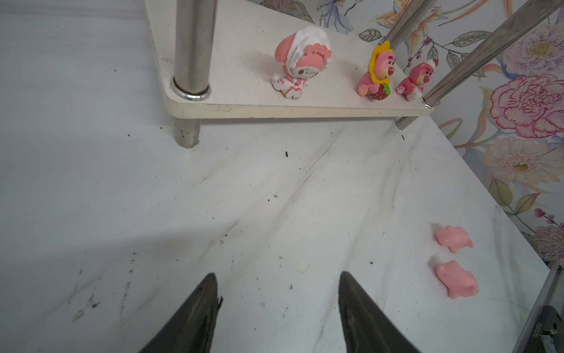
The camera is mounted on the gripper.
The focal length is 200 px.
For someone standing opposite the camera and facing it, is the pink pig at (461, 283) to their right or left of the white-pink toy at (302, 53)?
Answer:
left
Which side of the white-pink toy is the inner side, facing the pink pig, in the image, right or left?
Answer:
right
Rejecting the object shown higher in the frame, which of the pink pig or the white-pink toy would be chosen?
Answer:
the pink pig
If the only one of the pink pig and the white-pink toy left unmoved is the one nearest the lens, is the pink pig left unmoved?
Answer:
no
